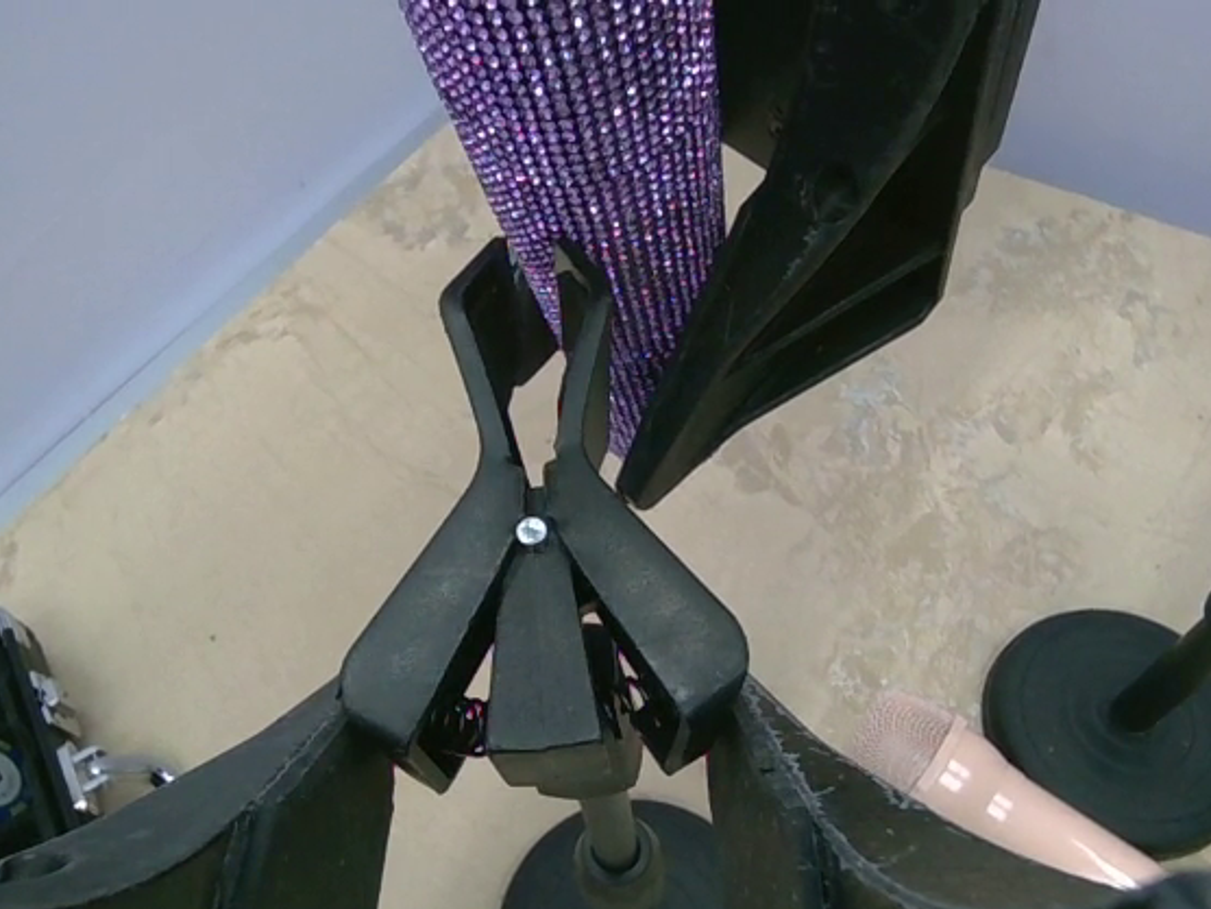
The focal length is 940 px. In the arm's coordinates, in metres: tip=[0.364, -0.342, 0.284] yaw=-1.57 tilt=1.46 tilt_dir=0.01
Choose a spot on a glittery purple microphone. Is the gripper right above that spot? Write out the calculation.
Glittery purple microphone: pixel (571, 77)
Spot straight below the gripper: (552, 684)
Gap right in the picture ≈ 0.009 m
Gap up in the picture ≈ 0.050 m
Picture right, in the arm's axes = (cos(yaw), sin(yaw)) = (cos(-1.57), sin(-1.57)) = (0.001, -1.000)
Picture up, in the arm's axes = (-sin(yaw), cos(yaw)) = (1.000, 0.001)
Move = gap right × picture right + gap up × picture up = 0.009 × (0.001, -1.000) + 0.050 × (1.000, 0.001) = (0.050, -0.009) m
Target = tip + move = (0.364, -0.342) + (0.050, -0.009) = (0.414, -0.351) m
Length of the move = √(0.050² + (-0.009)²) = 0.051 m
Lined up (within 0.02 m)? 0.051 ≥ 0.02, so no
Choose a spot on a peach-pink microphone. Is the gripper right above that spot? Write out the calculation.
Peach-pink microphone: pixel (918, 746)
Spot straight below the gripper: (552, 684)
Gap right in the picture ≈ 0.116 m
Gap up in the picture ≈ 0.076 m, after correcting for the viewing angle (in raw pixels, the point is below the landing spot)
Picture right, in the arm's axes = (cos(yaw), sin(yaw)) = (cos(-1.57), sin(-1.57)) = (0.001, -1.000)
Picture up, in the arm's axes = (-sin(yaw), cos(yaw)) = (1.000, 0.001)
Move = gap right × picture right + gap up × picture up = 0.116 × (0.001, -1.000) + 0.076 × (1.000, 0.001) = (0.076, -0.116) m
Target = tip + move = (0.364, -0.342) + (0.076, -0.116) = (0.440, -0.458) m
Length of the move = √(0.076² + (-0.116)²) = 0.139 m
Lined up (within 0.02 m)? 0.139 ≥ 0.02, so no
